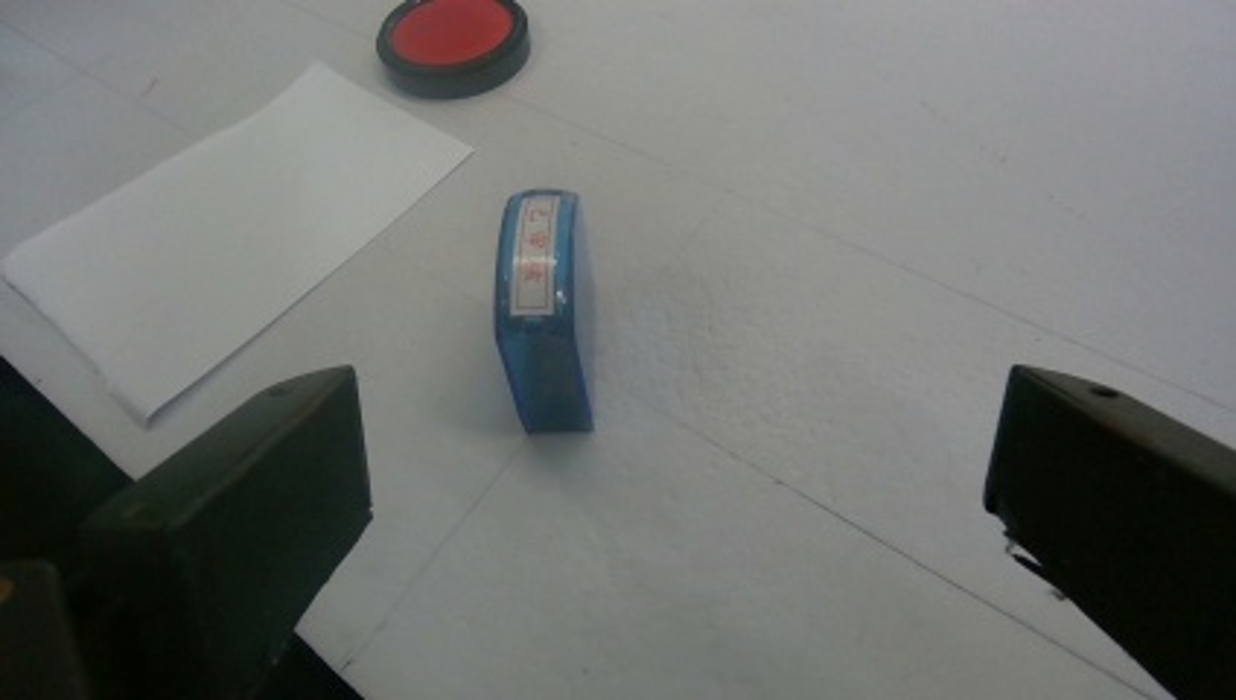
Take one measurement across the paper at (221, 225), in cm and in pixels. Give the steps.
Physical size ≈ 15.0 cm
Opposite edges: (70, 342), (382, 102)
Size in the image = √((382 − 70)² + (342 − 102)²) = 394 px
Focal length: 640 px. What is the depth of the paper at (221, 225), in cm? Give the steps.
Distance = focal length × physical size / size in the image = 640 × 15.0 / 394 = 24.4 cm
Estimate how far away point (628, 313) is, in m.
0.215
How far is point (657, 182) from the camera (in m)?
0.246
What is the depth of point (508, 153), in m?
0.259
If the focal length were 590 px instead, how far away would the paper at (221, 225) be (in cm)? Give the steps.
Distance = focal length × physical size / size in the image = 590 × 15.0 / 394 = 22.5 cm
